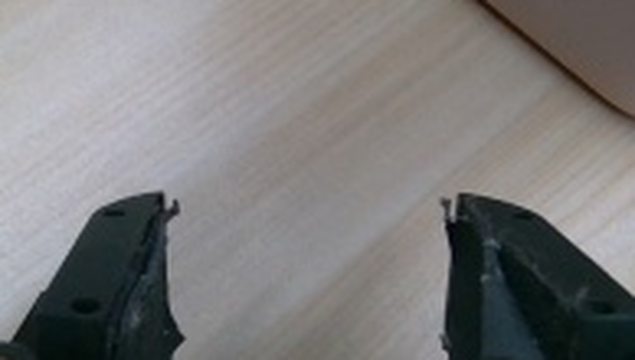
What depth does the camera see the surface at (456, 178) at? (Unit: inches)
5.6 in
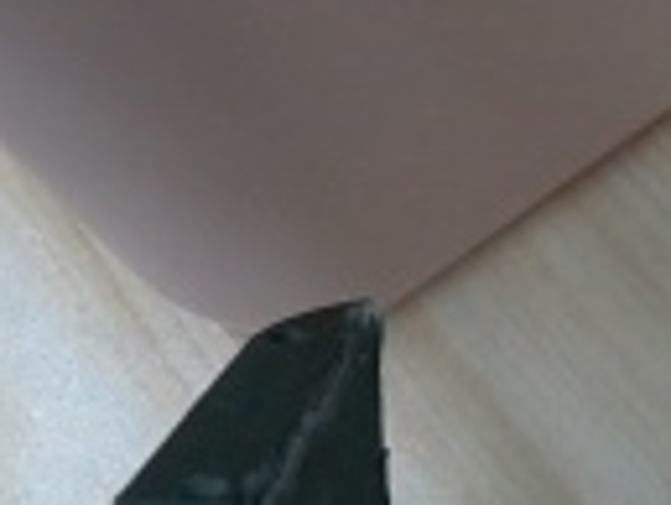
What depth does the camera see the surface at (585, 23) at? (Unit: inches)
4.6 in
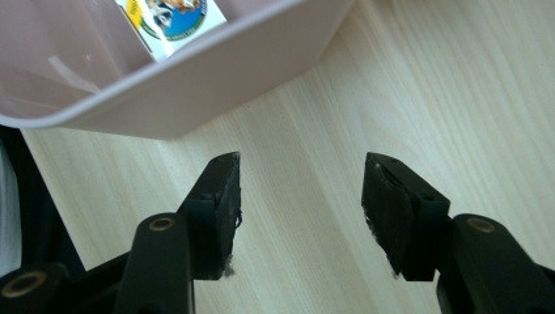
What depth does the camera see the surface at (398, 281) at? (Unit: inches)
8.7 in
